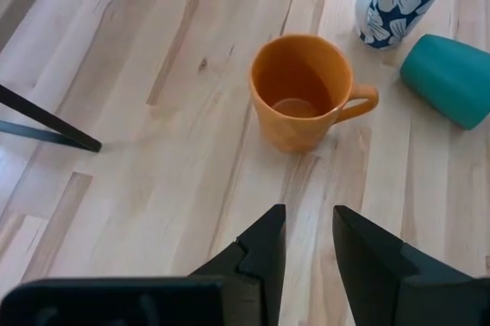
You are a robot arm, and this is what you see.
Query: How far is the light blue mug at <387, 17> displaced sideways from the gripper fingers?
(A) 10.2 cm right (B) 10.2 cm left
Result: (A)
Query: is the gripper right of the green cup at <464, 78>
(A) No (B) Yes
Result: (A)
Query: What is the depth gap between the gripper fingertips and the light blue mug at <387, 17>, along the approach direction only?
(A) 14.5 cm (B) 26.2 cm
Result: (B)
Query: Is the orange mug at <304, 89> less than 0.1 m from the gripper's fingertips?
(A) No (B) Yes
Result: (A)
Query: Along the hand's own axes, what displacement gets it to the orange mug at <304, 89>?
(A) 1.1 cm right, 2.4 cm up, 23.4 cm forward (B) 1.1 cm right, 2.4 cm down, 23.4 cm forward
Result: (A)
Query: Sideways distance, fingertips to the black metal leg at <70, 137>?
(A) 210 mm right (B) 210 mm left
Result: (B)
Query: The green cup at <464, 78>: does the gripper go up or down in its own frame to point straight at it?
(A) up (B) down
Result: (A)
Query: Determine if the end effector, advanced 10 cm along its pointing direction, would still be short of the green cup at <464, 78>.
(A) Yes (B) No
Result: (A)
